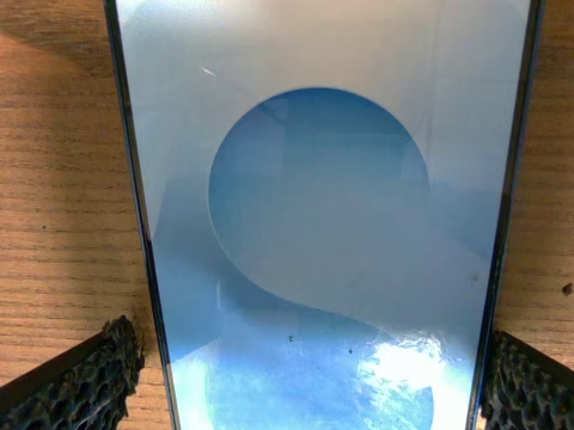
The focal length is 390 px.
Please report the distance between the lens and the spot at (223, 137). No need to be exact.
I'd estimate 8 cm.
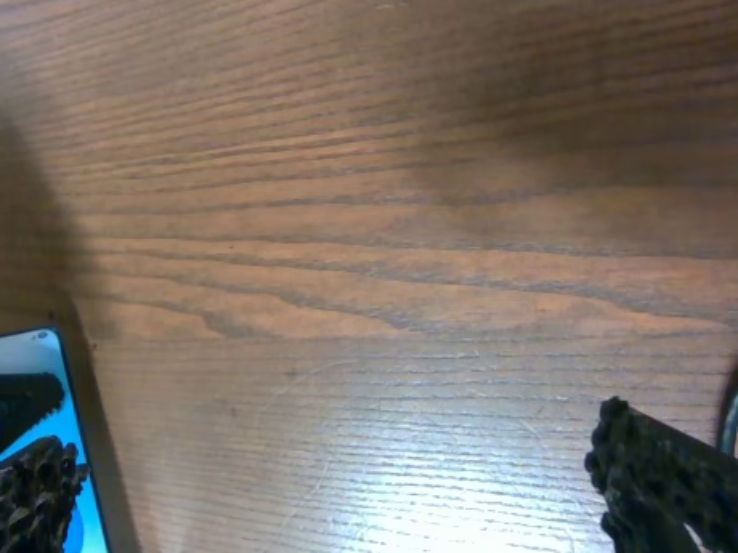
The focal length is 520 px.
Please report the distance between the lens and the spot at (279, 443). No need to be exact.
I'd estimate 24 cm.
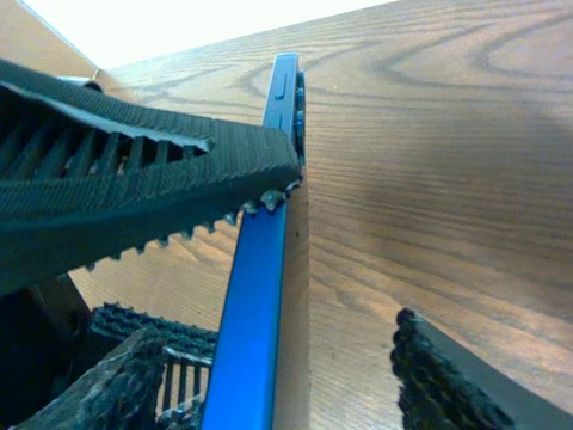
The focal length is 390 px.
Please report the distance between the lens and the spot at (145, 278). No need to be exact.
I'd estimate 44 cm.
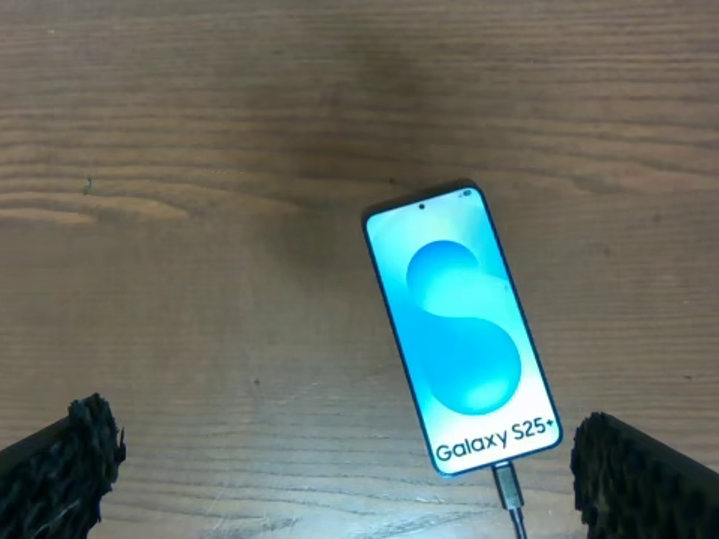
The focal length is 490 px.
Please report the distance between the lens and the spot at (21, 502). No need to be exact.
I'd estimate 7 cm.
